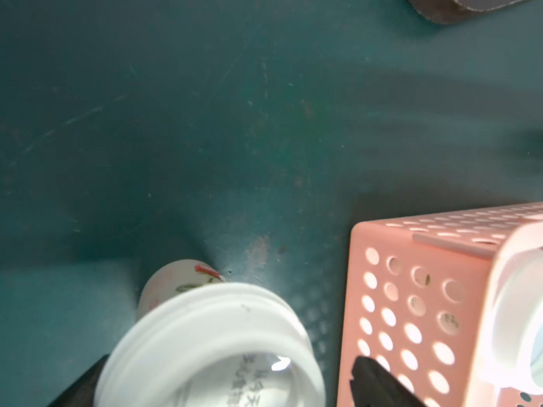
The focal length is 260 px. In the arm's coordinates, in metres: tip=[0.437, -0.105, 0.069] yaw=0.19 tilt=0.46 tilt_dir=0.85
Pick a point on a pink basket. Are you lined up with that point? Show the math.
Pink basket: pixel (426, 264)
Where the gripper would land: (238, 372)
Offset right in the picture ≈ 0.095 m
Offset up in the picture ≈ 0.028 m
Picture right, in the arm's axes = (cos(yaw), sin(yaw)) = (cos(0.19), sin(0.19)) = (0.982, 0.189)
Picture up, in the arm's axes = (-sin(yaw), cos(yaw)) = (-0.189, 0.982)
Move = offset right × picture right + offset up × picture up = 0.095 × (0.982, 0.189) + 0.028 × (-0.189, 0.982) = (0.088, 0.045) m
Target = tip + move = (0.437, -0.105) + (0.088, 0.045) = (0.525, -0.060) m
Length of the move = √(0.088² + 0.045²) = 0.099 m
Lined up (within 0.02 m)? 0.099 ≥ 0.02, so no
